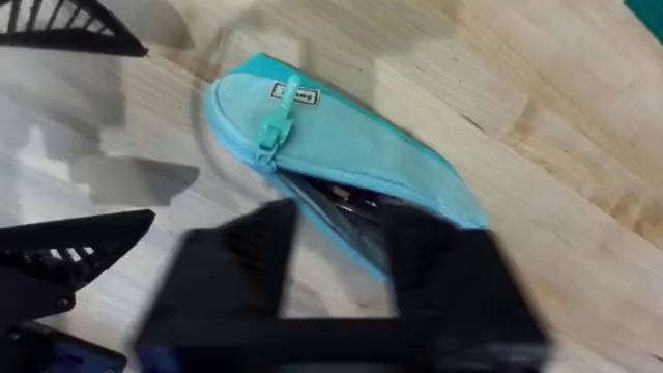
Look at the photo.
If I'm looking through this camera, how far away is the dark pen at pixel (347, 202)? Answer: Roughly 286 mm.
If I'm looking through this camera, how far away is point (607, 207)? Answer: Roughly 378 mm.
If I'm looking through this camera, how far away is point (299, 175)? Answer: Roughly 254 mm.
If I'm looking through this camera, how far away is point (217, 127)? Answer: Roughly 243 mm.
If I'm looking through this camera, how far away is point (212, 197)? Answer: Roughly 339 mm.
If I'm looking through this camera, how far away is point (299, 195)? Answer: Roughly 247 mm.
